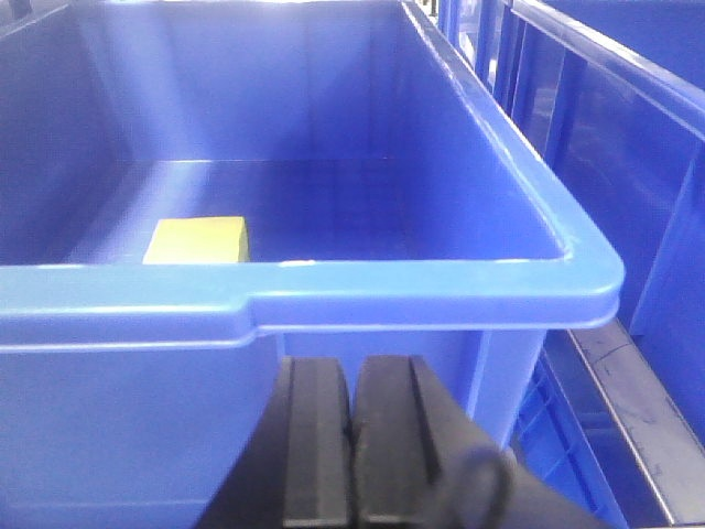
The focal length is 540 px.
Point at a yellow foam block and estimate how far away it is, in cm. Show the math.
Pixel: (196, 239)
Edge pixels: (151, 240), (248, 240)
Span in pixels = 248 - 151 = 97 px
True span ≈ 6.4 cm
Distance from the camera = focal length * true span / span in pixels = 540 * 6.4 / 97 = 35.6 cm
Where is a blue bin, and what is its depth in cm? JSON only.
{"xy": [331, 291], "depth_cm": 16.2}
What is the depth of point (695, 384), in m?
0.31
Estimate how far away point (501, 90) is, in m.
0.53
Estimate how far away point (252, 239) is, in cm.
46.4
